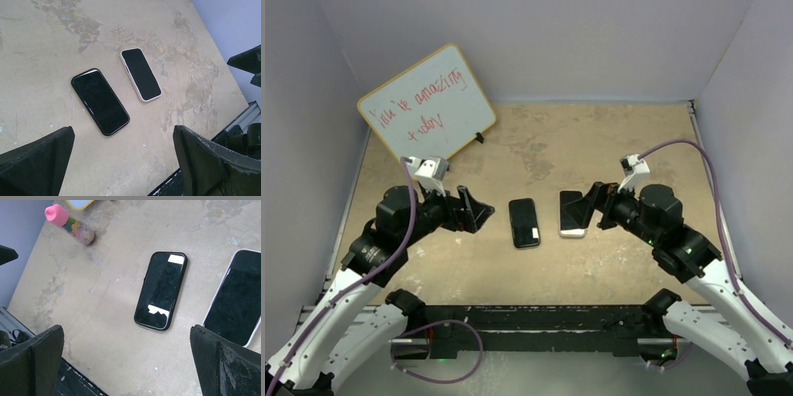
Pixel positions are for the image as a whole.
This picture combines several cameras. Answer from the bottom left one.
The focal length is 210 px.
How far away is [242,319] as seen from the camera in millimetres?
314

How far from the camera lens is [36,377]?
0.335 ft

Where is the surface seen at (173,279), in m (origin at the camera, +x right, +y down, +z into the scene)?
(0.079, -0.034, 0.395)

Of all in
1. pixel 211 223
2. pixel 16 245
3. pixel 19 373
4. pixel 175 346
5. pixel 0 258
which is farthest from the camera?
pixel 16 245

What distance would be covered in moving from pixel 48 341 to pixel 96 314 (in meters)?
0.373

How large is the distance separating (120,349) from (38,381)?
1.091ft

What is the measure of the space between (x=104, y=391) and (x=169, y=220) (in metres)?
0.378

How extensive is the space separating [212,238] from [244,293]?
0.398ft

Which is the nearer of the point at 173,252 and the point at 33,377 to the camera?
the point at 33,377

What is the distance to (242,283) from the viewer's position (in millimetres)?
328

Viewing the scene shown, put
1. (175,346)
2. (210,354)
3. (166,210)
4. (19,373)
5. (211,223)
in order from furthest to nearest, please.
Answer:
(166,210), (211,223), (175,346), (210,354), (19,373)

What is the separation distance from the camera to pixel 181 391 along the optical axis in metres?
0.344

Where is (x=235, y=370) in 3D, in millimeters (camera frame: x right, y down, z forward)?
(43, 30, 86)

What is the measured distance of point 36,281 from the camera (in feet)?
2.175

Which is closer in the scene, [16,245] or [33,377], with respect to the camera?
[33,377]

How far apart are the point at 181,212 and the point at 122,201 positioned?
17.3 centimetres

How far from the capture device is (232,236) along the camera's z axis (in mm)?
369

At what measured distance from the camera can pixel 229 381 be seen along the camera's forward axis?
0.297ft

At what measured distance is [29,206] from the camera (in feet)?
2.319

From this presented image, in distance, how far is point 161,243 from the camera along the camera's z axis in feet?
1.462

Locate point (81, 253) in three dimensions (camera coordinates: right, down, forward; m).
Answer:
(-0.130, -0.119, 0.576)

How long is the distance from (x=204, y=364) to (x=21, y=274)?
30.65 inches

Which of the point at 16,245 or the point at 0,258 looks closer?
the point at 0,258
